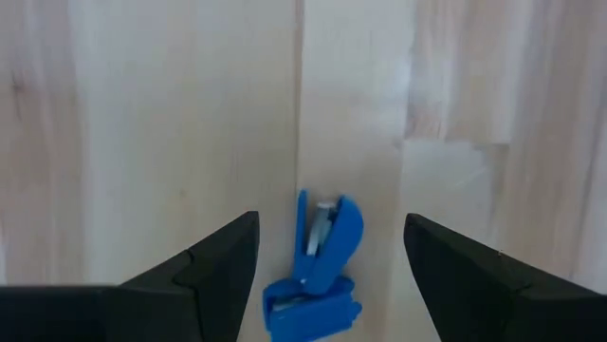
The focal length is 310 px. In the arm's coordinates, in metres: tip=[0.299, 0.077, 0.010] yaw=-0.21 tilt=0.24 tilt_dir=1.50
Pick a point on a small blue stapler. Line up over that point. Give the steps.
Small blue stapler: pixel (319, 261)
Where the gripper would land: (333, 217)
Error right in the image ≈ -0.006 m
Error up in the image ≈ -0.017 m
Image right, in the arm's axes = (cos(yaw), sin(yaw)) = (cos(-0.21), sin(-0.21)) = (0.978, -0.208)
Image up, in the arm's axes = (-sin(yaw), cos(yaw)) = (0.208, 0.978)
Move = error right × image right + error up × image up = -0.006 × (0.978, -0.208) + (-0.017) × (0.208, 0.978) = (-0.009, -0.015) m
Goal = tip + move = (0.299, 0.077) + (-0.009, -0.015) = (0.290, 0.062) m
Distance to move = √((-0.009)² + (-0.015)²) = 0.017 m
Lined up before the move (within 0.02 m)? 0.017 < 0.02, so yes
